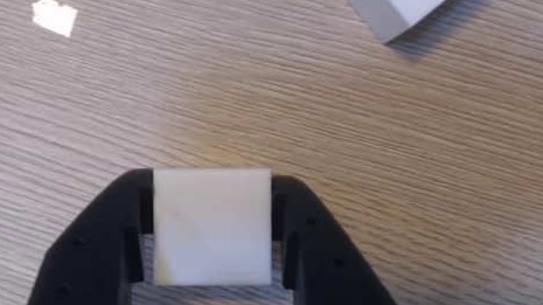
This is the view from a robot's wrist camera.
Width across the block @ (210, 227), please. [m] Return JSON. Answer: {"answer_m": 0.027}
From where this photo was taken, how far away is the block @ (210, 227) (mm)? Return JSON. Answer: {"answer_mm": 122}
